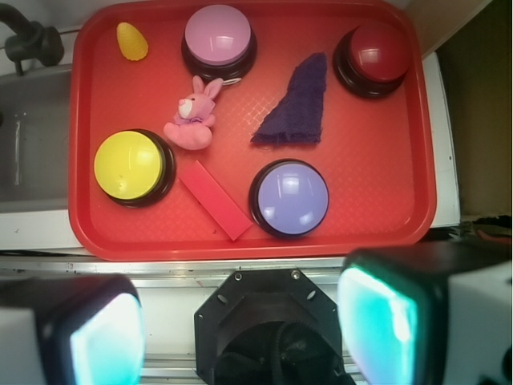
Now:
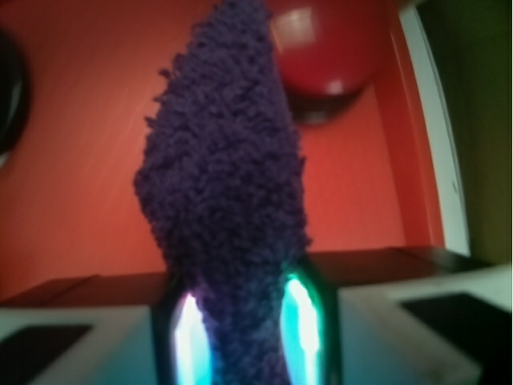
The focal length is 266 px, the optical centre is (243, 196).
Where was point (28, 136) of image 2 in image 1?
[248, 83]
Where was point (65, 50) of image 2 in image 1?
[270, 56]
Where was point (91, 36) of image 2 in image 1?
[281, 53]
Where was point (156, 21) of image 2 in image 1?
[307, 53]
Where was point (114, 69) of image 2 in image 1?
[287, 67]
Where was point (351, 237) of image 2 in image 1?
[379, 168]
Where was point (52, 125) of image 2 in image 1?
[258, 81]
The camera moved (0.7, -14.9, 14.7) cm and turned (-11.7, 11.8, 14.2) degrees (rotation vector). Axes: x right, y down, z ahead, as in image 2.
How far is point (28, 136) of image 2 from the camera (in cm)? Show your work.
Same point in image 1: (248, 83)
Lens distortion: too large to triangulate
Depth ~ 11.2 cm
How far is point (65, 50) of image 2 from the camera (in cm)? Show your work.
Same point in image 1: (270, 56)
Lens distortion: too large to triangulate
Depth ~ 11.2 cm
